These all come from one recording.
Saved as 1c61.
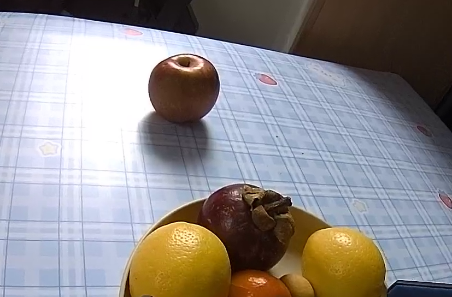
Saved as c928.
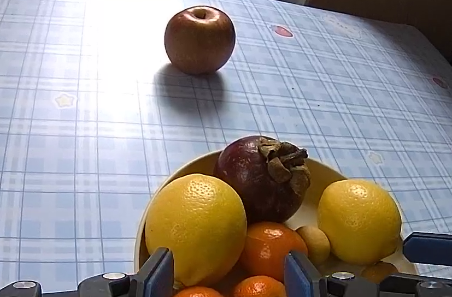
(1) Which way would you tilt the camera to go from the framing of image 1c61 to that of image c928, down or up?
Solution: down
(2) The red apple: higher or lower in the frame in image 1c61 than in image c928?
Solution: lower
